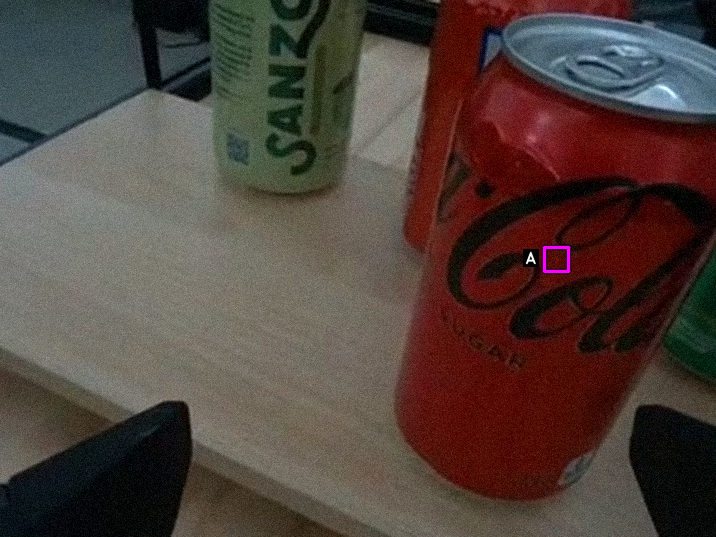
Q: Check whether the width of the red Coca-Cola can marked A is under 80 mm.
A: Yes.
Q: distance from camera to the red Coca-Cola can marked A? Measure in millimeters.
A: 134 mm.
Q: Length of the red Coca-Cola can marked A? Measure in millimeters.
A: 129 mm.
